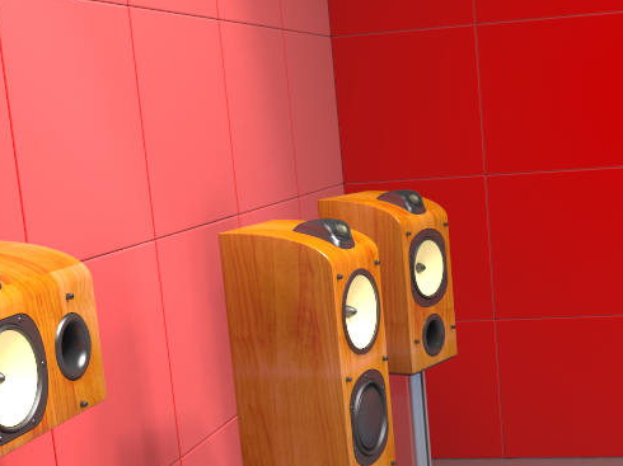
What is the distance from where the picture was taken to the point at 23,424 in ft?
5.15

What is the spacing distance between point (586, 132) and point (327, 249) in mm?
1872

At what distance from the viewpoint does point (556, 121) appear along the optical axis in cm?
369

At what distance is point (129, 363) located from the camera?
7.78 ft

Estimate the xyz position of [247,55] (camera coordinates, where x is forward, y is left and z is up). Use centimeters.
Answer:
(312, 17, 48)

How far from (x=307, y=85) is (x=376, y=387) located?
1630 mm

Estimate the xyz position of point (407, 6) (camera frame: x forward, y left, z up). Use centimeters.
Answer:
(380, -32, 75)

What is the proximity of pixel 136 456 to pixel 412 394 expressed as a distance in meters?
0.67

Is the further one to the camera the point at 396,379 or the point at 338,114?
the point at 338,114

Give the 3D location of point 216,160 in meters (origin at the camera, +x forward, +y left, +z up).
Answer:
(2.88, 0.23, 0.18)

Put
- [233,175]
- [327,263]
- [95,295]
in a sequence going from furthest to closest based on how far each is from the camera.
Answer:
[233,175]
[95,295]
[327,263]

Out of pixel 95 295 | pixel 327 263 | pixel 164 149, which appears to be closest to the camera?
pixel 327 263

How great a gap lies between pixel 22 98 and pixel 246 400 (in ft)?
2.21

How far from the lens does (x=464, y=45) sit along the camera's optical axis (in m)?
3.75

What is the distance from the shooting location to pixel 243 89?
308 cm

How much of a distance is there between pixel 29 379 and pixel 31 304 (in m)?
0.10

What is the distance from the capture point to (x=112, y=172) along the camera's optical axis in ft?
7.74

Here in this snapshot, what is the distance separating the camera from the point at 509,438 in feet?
12.7

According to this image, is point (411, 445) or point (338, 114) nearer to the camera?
point (411, 445)

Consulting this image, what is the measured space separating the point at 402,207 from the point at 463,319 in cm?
136

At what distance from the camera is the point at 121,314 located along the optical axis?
235cm

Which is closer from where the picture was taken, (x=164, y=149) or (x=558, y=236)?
(x=164, y=149)

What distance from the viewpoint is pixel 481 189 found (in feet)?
12.5
